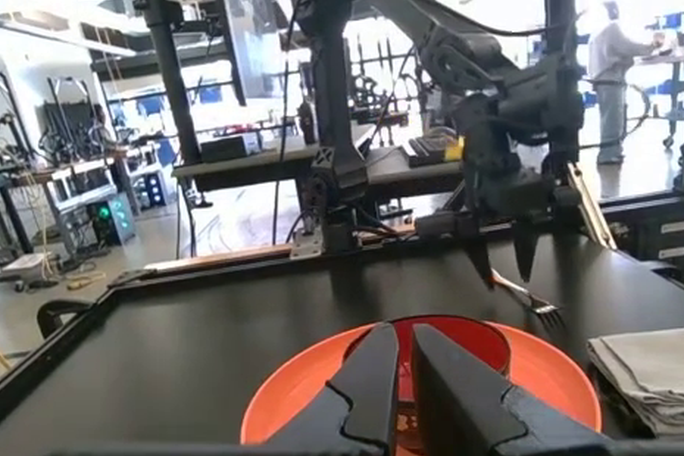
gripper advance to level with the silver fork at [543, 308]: 371 mm
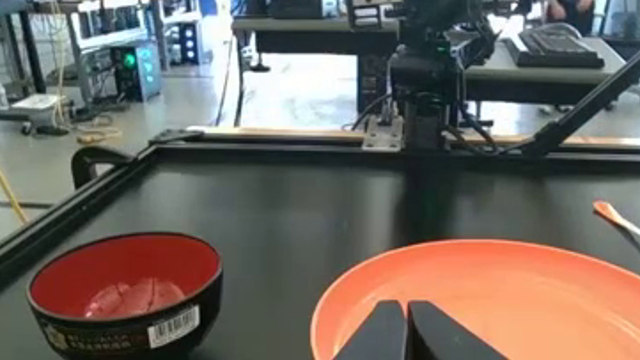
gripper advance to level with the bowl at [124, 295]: 252 mm
